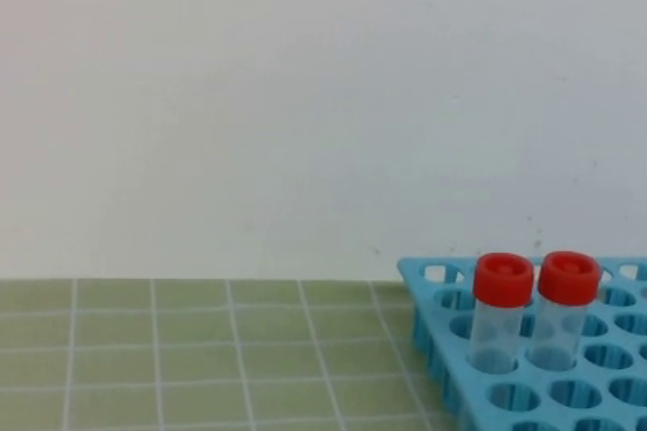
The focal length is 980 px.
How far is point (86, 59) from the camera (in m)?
0.592
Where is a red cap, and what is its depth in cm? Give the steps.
Location: (501, 284)
Endpoints: (474, 280), (532, 280)
Size in the image = 532 − 474 = 58 px
Real size ≈ 3.0 cm
Depth = focal length × real size ÷ size in the image = 980 × 3.0 ÷ 58 = 50.7 cm
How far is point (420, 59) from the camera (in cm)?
62.6
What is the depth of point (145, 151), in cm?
62.8
